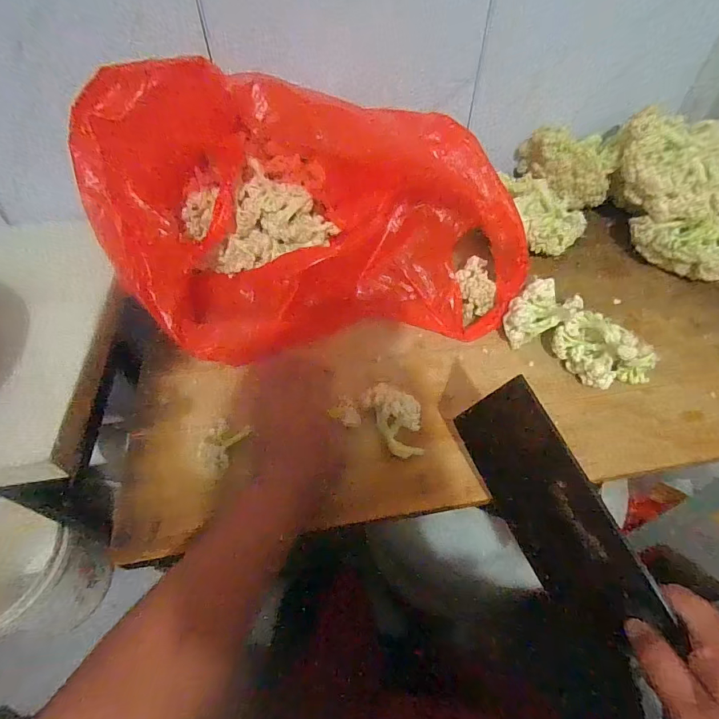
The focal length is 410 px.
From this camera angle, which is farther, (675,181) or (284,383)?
(675,181)

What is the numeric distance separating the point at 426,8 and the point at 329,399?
0.59 m

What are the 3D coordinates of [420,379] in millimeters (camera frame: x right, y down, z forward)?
(78, 25, 526)

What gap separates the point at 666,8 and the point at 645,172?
0.30 m

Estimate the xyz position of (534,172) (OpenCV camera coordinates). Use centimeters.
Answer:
(30.6, -32.6, 71.3)

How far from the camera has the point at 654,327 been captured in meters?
0.58

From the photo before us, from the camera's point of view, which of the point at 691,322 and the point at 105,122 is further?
the point at 691,322

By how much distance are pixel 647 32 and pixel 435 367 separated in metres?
0.69

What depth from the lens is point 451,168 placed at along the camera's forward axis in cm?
48.1

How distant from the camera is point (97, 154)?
0.37 metres

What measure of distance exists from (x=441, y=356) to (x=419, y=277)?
0.362 ft

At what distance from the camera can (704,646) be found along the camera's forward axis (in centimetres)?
24.4

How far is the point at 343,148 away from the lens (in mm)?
518

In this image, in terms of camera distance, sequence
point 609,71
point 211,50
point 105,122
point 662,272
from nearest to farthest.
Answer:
point 105,122 → point 211,50 → point 662,272 → point 609,71

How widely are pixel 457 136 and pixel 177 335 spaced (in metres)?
0.39

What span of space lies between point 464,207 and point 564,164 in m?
0.29

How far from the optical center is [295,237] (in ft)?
1.66

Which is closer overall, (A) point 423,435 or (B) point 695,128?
(A) point 423,435

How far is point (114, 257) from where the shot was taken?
1.242 feet

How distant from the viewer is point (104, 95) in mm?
355

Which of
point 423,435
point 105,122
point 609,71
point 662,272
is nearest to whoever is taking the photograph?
point 105,122

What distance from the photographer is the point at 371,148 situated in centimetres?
50.9

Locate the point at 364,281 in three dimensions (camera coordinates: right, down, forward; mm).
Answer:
(7, -105, 551)
